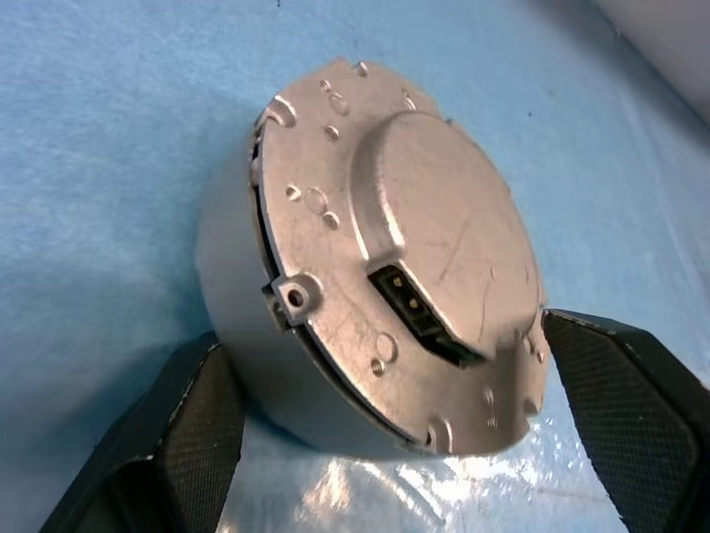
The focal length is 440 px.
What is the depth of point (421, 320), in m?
0.088
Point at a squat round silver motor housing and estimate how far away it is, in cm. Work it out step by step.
Pixel: (371, 280)
Edges: (291, 83), (439, 453)
Size in the image = √((439 − 291)² + (453 − 83)²) = 399 px
Real size ≈ 8.1 cm
Depth = focal length × real size ÷ size in the image = 440 × 8.1 ÷ 399 = 8.9 cm
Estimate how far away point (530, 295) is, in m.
0.111
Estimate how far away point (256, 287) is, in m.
0.077
